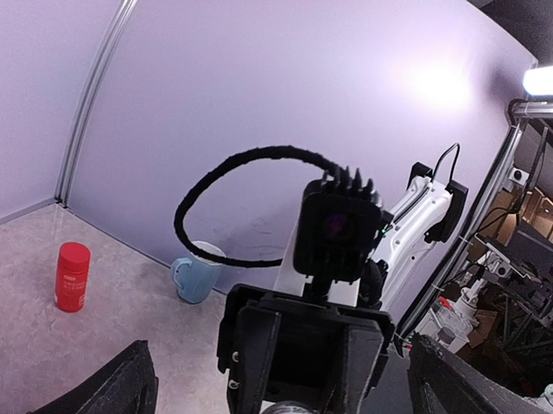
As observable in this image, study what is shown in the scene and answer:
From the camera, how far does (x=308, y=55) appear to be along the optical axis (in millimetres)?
609

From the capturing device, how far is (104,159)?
2.272 ft

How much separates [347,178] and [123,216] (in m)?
0.740

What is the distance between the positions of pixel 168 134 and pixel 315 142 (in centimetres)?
33.9

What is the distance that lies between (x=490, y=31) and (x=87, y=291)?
107.5 cm

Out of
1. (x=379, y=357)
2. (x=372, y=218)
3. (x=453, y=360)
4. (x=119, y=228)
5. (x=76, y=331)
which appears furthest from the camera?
(x=119, y=228)

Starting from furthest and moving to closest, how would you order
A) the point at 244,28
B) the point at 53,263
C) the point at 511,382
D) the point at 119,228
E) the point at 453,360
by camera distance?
the point at 511,382 → the point at 119,228 → the point at 244,28 → the point at 53,263 → the point at 453,360

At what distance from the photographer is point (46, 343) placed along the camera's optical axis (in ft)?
1.041

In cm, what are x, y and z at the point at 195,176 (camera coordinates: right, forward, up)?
(-19.0, 69.1, 7.3)

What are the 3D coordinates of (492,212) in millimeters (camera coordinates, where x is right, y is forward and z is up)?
(559, 657, -13)

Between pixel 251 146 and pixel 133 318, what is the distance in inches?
16.99

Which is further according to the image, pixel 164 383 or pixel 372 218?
pixel 164 383

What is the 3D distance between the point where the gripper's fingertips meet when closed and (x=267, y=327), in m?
0.046

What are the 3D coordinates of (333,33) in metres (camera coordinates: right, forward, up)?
(0.125, 0.592, 0.386)

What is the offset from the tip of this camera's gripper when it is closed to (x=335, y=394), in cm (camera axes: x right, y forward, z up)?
(2.5, 2.3, -3.3)

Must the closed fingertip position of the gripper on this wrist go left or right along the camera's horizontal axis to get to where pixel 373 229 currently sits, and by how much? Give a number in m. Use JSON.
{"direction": "right", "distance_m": 0.041}

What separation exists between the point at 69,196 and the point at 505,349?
150.36 inches

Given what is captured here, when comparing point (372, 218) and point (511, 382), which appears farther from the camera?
point (511, 382)

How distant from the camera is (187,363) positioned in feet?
1.430

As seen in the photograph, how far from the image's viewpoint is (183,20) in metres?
0.598

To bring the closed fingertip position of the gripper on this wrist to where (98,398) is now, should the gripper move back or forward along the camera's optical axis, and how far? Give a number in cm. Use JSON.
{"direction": "back", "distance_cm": 3.5}

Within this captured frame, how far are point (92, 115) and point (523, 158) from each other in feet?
3.716

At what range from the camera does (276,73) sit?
62.3cm

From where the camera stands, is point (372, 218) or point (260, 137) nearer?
point (372, 218)

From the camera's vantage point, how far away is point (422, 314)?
2.397 feet

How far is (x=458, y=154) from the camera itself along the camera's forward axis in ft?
2.124

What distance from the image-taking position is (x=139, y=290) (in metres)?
0.542
